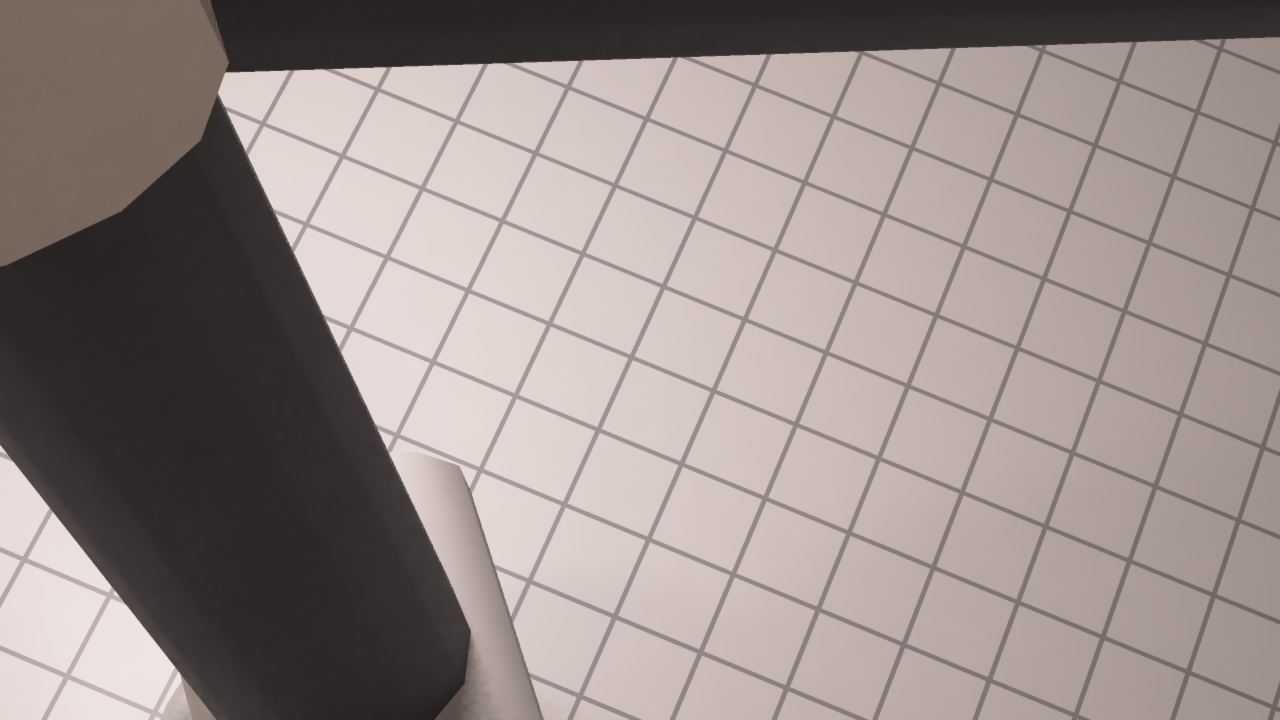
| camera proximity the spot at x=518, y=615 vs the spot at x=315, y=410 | The spot at x=315, y=410 |
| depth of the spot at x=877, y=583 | 114 centimeters |
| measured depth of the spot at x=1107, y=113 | 125 centimeters |
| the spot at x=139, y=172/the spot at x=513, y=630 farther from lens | The spot at x=513, y=630 |
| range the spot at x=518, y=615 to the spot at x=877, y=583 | 14 centimeters |
